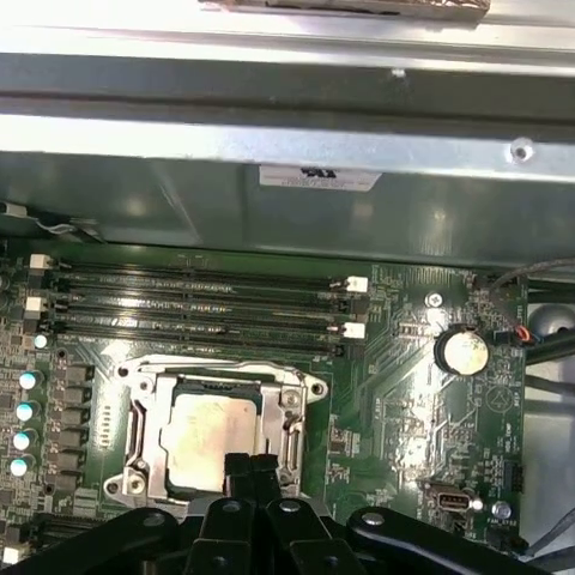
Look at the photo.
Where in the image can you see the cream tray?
not in this picture
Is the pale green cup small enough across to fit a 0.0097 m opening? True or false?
not in view
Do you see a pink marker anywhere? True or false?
false
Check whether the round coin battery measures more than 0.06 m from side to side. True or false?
false
